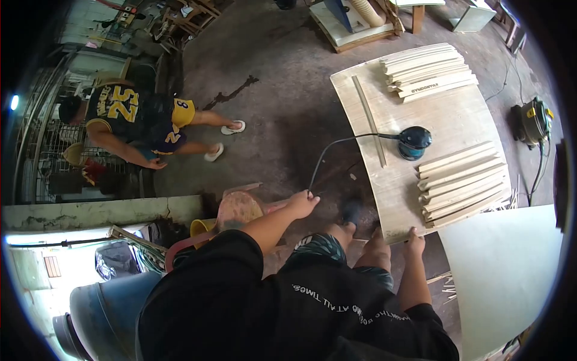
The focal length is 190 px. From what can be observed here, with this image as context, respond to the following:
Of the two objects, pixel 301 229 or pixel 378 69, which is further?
pixel 301 229

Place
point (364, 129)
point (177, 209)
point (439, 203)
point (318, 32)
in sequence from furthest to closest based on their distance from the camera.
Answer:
point (177, 209), point (318, 32), point (364, 129), point (439, 203)

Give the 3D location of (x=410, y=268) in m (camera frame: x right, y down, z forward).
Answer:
(0.394, 0.255, 0.435)

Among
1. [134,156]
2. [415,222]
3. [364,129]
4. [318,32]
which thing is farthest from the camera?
[318,32]

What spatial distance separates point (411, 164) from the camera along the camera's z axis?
0.55 m

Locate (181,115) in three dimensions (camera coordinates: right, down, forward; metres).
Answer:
(-0.733, -0.509, 1.111)

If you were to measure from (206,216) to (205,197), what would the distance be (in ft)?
0.89

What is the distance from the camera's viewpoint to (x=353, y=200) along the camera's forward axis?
1.19m

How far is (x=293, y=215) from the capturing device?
0.54m

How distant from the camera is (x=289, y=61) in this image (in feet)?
4.47

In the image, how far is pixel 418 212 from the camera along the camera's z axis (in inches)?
21.28

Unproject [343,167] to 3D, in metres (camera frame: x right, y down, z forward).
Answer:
(0.409, -0.132, 1.223)

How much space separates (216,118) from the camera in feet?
4.30

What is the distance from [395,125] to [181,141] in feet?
4.60

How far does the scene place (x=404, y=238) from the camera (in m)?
0.59

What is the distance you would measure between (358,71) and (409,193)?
54.0 cm

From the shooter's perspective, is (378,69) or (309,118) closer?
(378,69)

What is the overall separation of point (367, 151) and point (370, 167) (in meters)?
0.06

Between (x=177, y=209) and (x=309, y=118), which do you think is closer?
(x=309, y=118)

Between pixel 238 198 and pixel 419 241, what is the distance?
0.96 m

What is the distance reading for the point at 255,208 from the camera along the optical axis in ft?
3.36

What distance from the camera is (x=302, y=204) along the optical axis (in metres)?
0.60

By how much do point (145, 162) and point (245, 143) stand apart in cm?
89.4
